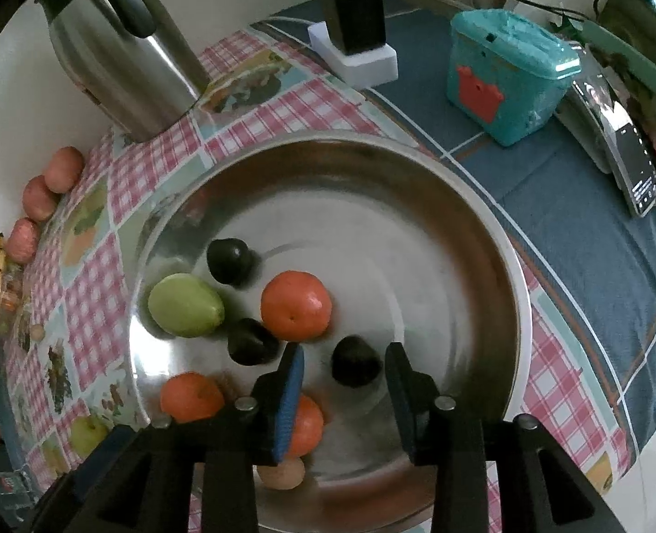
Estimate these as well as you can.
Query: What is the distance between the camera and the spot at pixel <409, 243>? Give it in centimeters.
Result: 15.9 cm
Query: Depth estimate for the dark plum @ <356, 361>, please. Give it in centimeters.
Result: 13.0 cm
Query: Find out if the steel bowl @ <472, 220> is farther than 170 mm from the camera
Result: nope
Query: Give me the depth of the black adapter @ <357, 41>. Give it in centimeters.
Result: 17.5 cm
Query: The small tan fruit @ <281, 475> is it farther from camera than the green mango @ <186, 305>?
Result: nope
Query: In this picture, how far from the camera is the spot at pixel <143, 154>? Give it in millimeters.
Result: 252 mm
